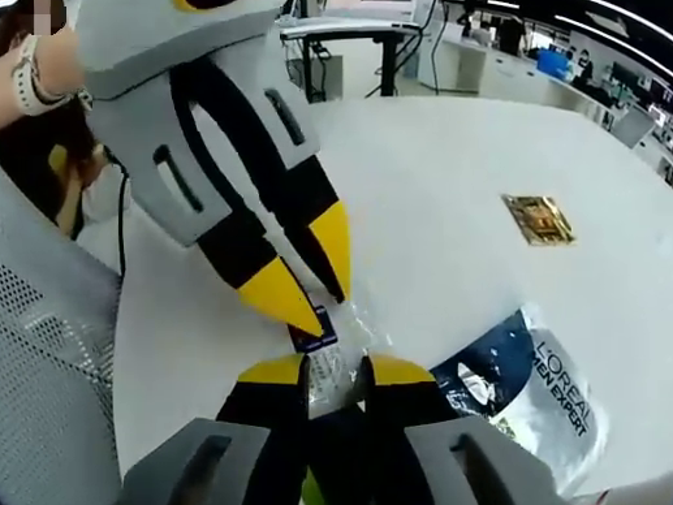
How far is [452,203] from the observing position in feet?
0.681

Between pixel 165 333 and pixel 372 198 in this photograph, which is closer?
pixel 165 333

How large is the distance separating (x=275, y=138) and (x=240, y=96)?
0.89 inches

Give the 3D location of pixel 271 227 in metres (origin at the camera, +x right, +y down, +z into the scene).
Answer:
(-0.046, -0.018, 0.191)

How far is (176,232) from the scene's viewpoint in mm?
80

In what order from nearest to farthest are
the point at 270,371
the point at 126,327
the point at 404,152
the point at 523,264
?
the point at 270,371 < the point at 126,327 < the point at 523,264 < the point at 404,152

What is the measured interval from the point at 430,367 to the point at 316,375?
0.180 feet

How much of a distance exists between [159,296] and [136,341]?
0.115 feet

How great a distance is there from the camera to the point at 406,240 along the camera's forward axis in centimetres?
18.1

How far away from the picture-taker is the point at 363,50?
144.1 centimetres

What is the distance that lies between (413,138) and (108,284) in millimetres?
330

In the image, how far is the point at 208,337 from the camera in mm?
133

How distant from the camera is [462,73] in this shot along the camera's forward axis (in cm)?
255.1

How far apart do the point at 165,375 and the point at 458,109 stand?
495 mm

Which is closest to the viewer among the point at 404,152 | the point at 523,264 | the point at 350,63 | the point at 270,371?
the point at 270,371

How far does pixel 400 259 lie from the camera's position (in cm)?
16.9

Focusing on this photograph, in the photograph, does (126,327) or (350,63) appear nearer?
(126,327)

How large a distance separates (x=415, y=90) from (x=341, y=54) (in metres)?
1.740

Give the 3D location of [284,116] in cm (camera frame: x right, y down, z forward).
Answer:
(-2.2, -5.6, 10.3)

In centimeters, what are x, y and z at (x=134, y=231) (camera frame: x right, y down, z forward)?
(-17.4, -1.6, 19.2)

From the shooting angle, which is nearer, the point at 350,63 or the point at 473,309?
the point at 473,309

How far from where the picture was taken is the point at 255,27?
74mm

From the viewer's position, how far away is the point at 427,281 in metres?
0.157
